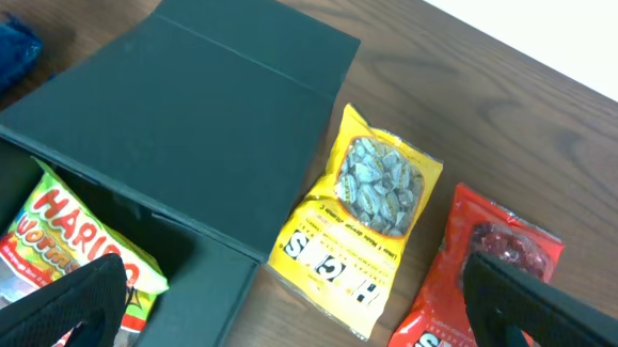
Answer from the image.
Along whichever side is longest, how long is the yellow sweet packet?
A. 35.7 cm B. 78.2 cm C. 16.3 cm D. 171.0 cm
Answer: C
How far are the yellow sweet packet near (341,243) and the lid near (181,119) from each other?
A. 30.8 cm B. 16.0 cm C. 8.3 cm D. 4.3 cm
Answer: B
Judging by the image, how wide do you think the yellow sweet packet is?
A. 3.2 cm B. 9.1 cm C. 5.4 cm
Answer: B
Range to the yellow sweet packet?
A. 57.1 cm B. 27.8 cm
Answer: B
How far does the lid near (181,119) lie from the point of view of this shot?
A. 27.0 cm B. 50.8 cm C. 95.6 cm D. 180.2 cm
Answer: A
